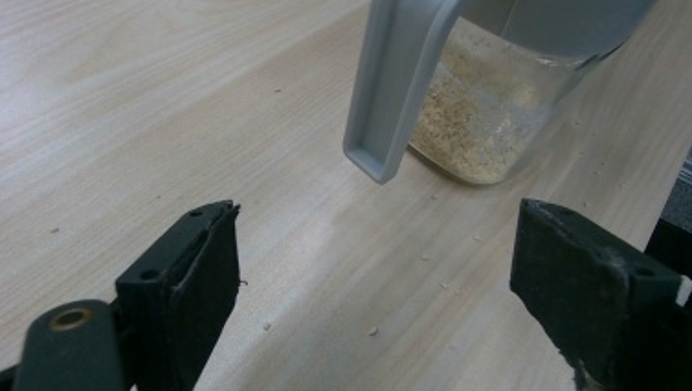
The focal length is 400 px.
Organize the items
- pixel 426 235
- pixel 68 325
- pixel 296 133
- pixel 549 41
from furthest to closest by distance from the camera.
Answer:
pixel 296 133
pixel 426 235
pixel 549 41
pixel 68 325

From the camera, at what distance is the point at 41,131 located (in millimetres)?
168

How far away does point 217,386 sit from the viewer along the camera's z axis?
121 mm

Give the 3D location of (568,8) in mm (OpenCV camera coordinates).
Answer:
(59, -50, 105)

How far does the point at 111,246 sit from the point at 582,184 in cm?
19.7

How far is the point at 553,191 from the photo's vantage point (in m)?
0.176

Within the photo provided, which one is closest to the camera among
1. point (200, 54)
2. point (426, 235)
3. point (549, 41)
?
point (549, 41)

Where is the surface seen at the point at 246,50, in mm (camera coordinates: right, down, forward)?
(-53, -77, 210)

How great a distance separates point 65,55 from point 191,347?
192 mm

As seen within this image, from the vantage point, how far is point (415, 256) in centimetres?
15.2

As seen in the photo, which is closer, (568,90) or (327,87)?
(568,90)

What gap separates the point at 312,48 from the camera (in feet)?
0.709

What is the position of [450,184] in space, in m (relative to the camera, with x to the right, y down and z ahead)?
(0.045, -0.005, 0.173)

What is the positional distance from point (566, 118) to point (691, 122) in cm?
7.2

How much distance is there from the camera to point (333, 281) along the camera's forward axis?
143mm

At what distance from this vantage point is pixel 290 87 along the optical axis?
0.198m

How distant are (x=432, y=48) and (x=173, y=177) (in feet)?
0.374

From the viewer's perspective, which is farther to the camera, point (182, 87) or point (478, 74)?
point (182, 87)

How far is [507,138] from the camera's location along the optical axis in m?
0.148

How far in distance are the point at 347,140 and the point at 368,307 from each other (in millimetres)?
59

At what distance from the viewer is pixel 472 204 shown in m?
0.168

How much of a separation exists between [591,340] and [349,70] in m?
0.171
